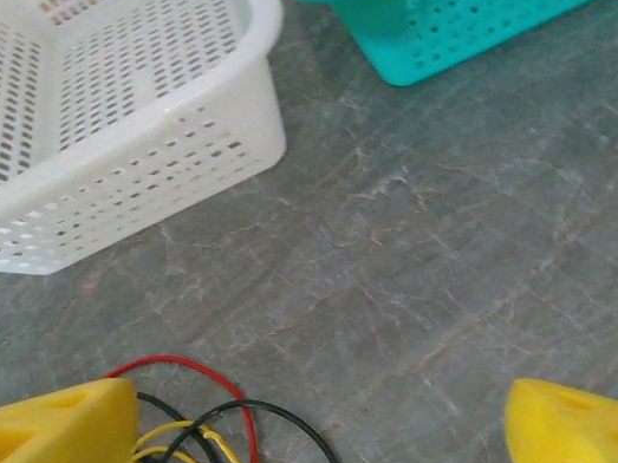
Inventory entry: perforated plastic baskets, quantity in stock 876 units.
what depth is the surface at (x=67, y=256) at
29.8 centimeters
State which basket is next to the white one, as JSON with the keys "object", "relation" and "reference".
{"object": "teal basket", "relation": "next to", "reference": "white basket"}
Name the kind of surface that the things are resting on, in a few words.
A grey marble-patterned surface
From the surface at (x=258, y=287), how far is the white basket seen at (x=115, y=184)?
9.3 centimeters
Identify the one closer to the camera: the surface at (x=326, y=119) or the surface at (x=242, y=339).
the surface at (x=242, y=339)
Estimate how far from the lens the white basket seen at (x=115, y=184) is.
23.8 centimeters
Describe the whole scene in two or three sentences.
A white perforated plastic basket and part of a teal one sit on a grey, marble-patterned surface. Red, black and yellow cables lie in loops near the bottom of the view. Two yellow gripper fingers show at the lower left and lower right edges.
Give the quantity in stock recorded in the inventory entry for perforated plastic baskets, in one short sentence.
The recorded quantity in stock is 876 units.
